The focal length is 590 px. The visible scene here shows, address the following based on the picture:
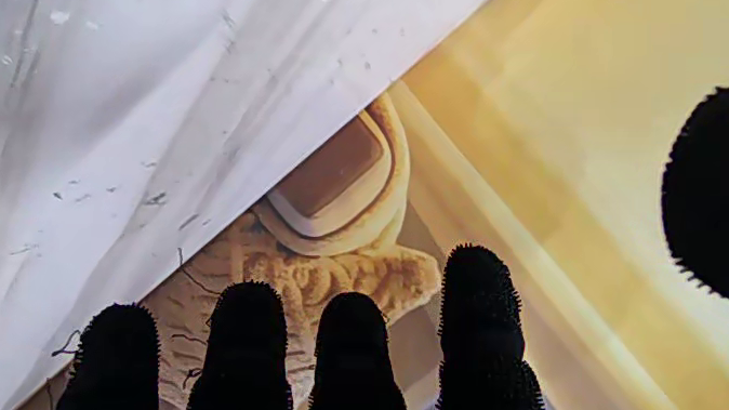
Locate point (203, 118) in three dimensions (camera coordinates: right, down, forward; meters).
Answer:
(-0.081, -0.044, 0.295)

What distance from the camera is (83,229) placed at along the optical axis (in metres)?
0.308

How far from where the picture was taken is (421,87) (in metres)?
0.449

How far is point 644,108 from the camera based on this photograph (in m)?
0.407

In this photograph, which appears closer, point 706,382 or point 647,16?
point 706,382

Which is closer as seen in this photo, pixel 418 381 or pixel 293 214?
pixel 418 381

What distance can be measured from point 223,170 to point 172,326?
0.167 meters

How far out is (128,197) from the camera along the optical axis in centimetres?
31.2

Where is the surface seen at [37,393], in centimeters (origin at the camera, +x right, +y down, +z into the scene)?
(-29.2, 16.8, 51.1)

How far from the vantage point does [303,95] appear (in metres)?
0.359

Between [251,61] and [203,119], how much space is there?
0.041 metres

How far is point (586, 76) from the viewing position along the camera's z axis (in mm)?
420

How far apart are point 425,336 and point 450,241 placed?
67 millimetres

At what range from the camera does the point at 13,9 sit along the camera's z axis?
16.3 centimetres

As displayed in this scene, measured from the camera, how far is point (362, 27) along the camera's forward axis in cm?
33.4

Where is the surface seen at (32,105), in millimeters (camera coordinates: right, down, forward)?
(-116, -35, 201)

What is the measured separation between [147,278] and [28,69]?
0.291 metres

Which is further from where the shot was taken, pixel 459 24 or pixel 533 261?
pixel 459 24

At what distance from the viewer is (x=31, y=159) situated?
22.6 cm

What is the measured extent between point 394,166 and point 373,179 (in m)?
0.018

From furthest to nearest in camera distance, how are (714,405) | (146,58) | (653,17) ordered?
(653,17)
(714,405)
(146,58)

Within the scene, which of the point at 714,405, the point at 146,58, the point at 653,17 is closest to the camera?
the point at 146,58

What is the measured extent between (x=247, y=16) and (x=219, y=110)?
6.6 centimetres
